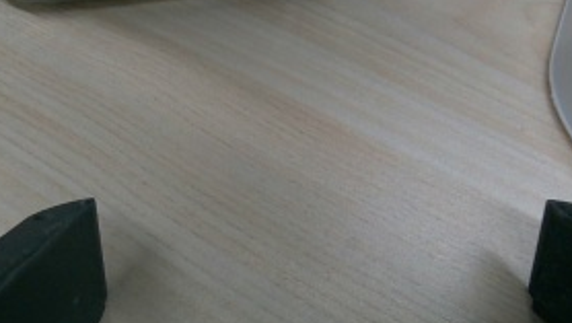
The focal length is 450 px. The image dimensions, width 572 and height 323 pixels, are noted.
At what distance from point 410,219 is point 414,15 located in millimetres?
68

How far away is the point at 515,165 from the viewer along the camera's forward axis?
113 millimetres

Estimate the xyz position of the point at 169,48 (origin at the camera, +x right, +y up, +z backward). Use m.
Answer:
(-0.034, 0.033, -0.130)

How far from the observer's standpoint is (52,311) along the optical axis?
0.064 m

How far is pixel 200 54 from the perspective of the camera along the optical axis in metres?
0.129

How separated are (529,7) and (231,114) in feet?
0.325

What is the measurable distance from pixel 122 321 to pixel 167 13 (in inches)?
3.57

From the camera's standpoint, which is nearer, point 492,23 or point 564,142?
point 564,142

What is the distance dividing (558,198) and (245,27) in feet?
0.313

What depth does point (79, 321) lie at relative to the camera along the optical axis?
2.83 inches

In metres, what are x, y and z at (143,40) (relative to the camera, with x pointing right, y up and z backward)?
(-0.042, 0.035, -0.131)

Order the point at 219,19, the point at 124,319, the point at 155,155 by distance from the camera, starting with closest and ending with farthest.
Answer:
the point at 124,319
the point at 155,155
the point at 219,19

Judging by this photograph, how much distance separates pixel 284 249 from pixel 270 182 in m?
0.018

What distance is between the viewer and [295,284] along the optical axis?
0.316 ft

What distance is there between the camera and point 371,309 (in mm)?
94

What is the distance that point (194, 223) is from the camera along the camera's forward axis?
0.338ft

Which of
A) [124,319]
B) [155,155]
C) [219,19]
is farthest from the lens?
[219,19]

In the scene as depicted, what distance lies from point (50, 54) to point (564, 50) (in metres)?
0.143

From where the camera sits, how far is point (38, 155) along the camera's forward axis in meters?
0.111

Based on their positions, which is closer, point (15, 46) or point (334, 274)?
point (334, 274)

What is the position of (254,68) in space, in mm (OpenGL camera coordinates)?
(-9, 26, -127)

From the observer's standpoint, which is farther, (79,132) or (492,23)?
(492,23)

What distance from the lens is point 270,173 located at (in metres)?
0.110
